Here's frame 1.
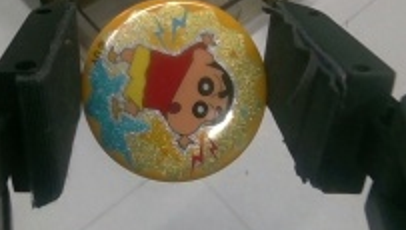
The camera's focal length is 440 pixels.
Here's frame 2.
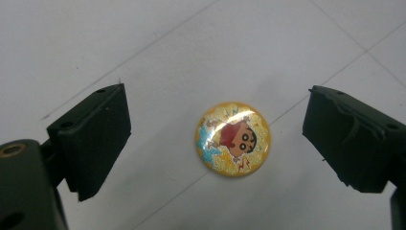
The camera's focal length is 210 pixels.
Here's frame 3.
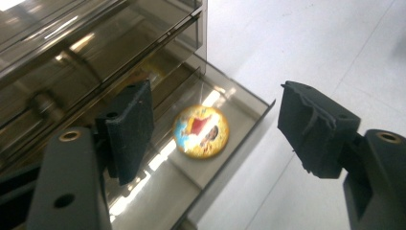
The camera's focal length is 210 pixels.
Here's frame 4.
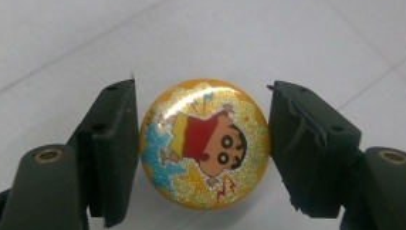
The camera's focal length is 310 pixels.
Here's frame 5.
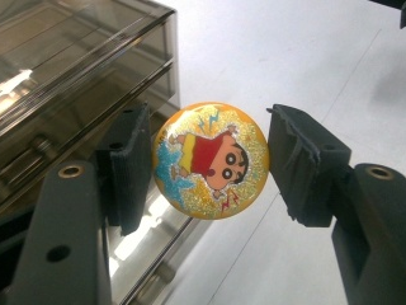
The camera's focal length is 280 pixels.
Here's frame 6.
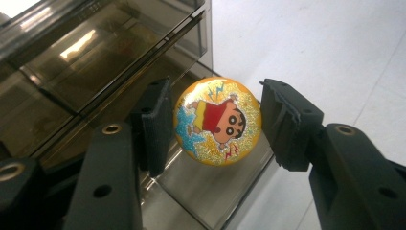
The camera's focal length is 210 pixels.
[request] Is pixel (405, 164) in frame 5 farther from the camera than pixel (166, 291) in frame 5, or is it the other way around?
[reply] pixel (405, 164) in frame 5
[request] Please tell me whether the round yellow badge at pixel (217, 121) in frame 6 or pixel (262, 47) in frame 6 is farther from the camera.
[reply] pixel (262, 47) in frame 6
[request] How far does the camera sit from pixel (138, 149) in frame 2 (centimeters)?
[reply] 13.0 centimetres
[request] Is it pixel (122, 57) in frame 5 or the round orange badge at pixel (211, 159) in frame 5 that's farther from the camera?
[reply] pixel (122, 57) in frame 5
